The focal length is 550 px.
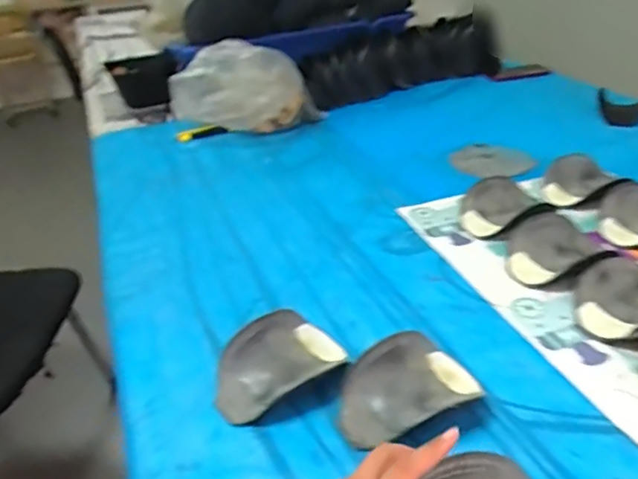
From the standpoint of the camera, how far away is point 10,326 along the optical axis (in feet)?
4.293

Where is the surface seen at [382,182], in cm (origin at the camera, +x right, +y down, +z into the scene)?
(11.9, -10.7, 103.5)

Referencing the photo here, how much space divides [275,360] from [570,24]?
1724mm

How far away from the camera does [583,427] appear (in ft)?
1.744

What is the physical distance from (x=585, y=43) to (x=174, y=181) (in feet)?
4.876

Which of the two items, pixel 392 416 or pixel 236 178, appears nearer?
pixel 392 416

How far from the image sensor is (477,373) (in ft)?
1.966

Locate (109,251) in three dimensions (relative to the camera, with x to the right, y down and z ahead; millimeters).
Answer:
(-342, 19, 903)

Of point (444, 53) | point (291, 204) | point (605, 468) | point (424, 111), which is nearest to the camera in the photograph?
point (605, 468)

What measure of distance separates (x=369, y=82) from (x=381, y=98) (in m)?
0.055

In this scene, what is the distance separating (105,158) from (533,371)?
96.9 cm

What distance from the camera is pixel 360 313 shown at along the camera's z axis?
705 mm

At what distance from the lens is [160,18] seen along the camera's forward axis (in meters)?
1.595

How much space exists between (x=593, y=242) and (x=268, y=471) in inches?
22.71

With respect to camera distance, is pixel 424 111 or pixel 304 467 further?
pixel 424 111

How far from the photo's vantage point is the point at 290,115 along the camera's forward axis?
4.323ft

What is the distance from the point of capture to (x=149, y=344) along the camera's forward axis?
65.8 centimetres

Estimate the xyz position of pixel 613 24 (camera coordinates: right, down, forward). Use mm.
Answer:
(960, -701, 1806)

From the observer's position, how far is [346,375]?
56.5 centimetres

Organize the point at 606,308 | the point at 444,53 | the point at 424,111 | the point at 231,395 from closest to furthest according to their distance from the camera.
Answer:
the point at 231,395 < the point at 606,308 < the point at 424,111 < the point at 444,53

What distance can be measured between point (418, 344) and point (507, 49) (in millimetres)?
1549

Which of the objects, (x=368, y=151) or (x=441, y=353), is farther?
(x=368, y=151)

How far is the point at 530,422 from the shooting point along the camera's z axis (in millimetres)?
539
